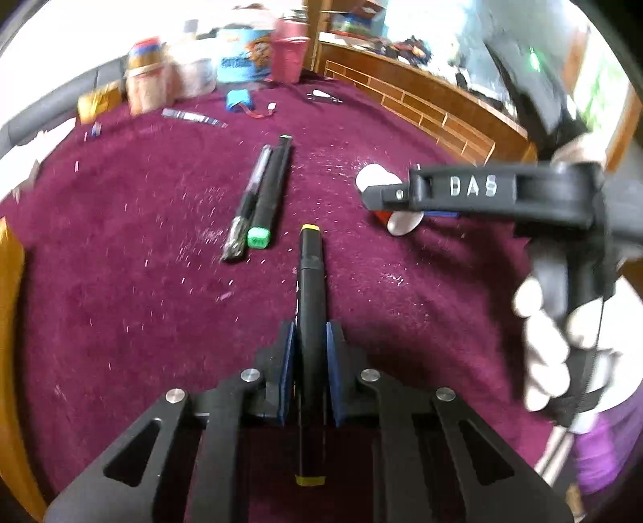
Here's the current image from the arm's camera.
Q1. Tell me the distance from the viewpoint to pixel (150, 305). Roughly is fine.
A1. 12 cm.

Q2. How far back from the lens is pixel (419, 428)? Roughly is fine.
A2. I'd say 6 cm.

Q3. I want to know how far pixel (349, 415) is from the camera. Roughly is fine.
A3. Roughly 6 cm from the viewpoint.

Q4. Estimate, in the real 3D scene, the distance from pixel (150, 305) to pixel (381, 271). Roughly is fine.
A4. Close to 15 cm.

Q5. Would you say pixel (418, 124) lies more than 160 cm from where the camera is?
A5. No

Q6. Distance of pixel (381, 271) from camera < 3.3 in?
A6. No

